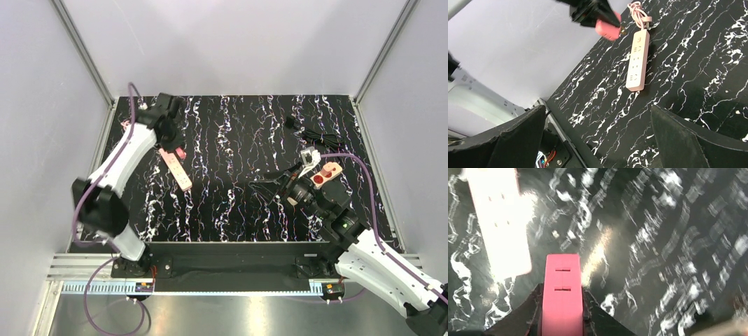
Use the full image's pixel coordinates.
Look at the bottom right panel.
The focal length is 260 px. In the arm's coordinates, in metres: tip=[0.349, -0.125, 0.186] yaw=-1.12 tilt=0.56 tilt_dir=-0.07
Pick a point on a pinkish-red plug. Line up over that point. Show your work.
Pinkish-red plug: at (562, 309)
Spot straight below the gripper: (526, 229)
Offset right in the image ≈ -0.013 m (as if seen from straight overhead; perspective puts the point's pixel right of the landing spot)
Offset up in the image ≈ 0.017 m (as if seen from straight overhead; perspective puts the point's pixel below the landing spot)
Image right, in the arm's axes = (cos(yaw), sin(yaw)) = (cos(-1.12), sin(-1.12)) = (0.436, -0.900)
Image up, in the arm's axes = (-sin(yaw), cos(yaw)) = (0.900, 0.436)
Move = offset right * image right + offset up * image up = -0.013 * (0.436, -0.900) + 0.017 * (0.900, 0.436) = (0.010, 0.019) m
Goal = tip + move = (0.349, -0.125) + (0.010, 0.019) = (0.359, -0.106) m
Length of the move = sqrt(0.010^2 + 0.019^2) = 0.021 m
Lined up before moving (within 0.02 m)? 0.021 >= 0.02, so no
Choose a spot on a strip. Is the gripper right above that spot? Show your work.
Strip: at (490, 198)
Spot straight below the gripper: (526, 229)
Offset right in the image ≈ -0.034 m
Offset up in the image ≈ 0.034 m
Image right, in the arm's axes = (cos(yaw), sin(yaw)) = (cos(-1.12), sin(-1.12)) = (0.436, -0.900)
Image up, in the arm's axes = (-sin(yaw), cos(yaw)) = (0.900, 0.436)
Move = offset right * image right + offset up * image up = -0.034 * (0.436, -0.900) + 0.034 * (0.900, 0.436) = (0.016, 0.045) m
Goal = tip + move = (0.349, -0.125) + (0.016, 0.045) = (0.365, -0.080) m
Length of the move = sqrt(0.016^2 + 0.045^2) = 0.048 m
Lined up (within 0.02 m)? 0.048 >= 0.02, so no
